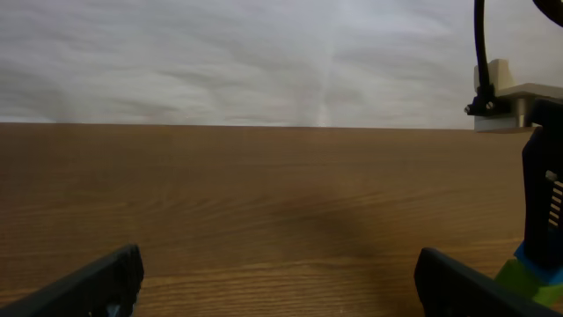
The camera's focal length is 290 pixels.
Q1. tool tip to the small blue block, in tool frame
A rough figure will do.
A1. 19 cm to the right, 9 cm down and 9 cm forward in the gripper frame.

